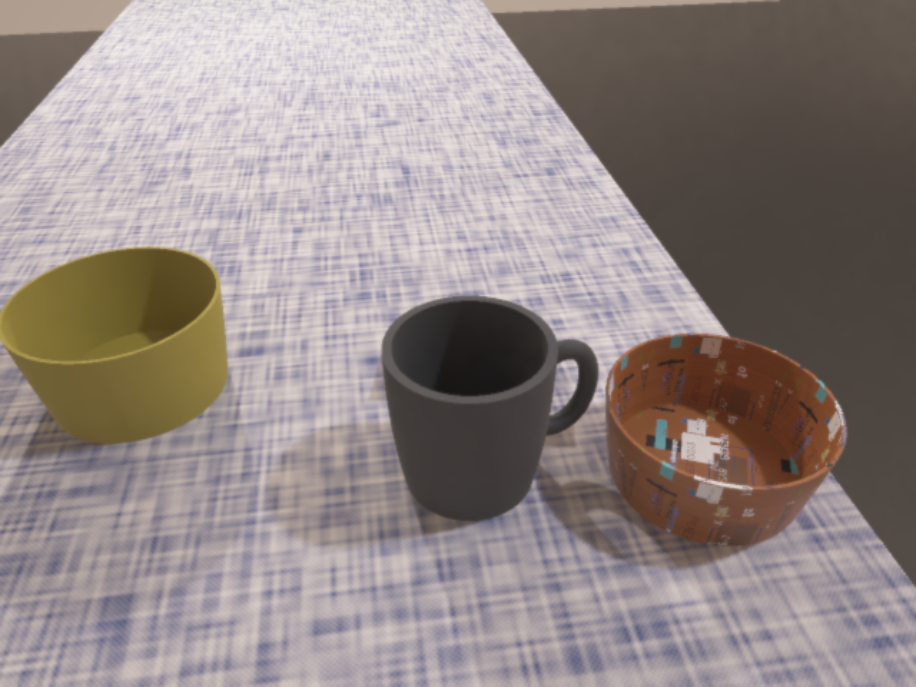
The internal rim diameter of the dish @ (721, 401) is 10.6 centimeters.
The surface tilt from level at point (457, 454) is 87 deg.
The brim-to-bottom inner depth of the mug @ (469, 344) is 7.7 centimeters.
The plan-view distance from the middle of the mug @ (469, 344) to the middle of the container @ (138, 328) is 20.5 centimeters.
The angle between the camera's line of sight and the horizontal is 37 deg.
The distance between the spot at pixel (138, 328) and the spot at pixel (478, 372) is 23.2 centimeters.
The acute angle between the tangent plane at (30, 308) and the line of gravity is 6 deg.
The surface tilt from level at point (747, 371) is 82 deg.
